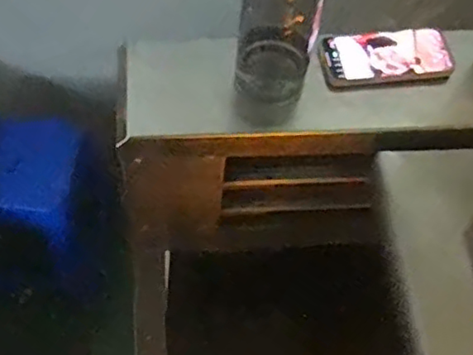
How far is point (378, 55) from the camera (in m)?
0.77
